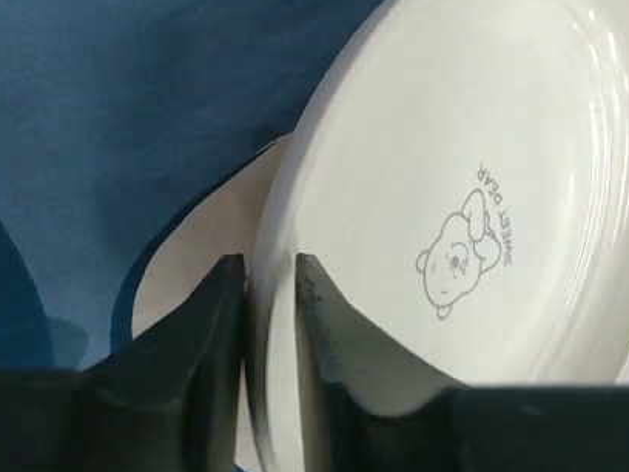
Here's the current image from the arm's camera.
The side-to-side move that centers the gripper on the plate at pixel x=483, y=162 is 6.9cm to the right.
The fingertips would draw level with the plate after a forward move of 5.0cm.
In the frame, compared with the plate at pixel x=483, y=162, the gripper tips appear lower.
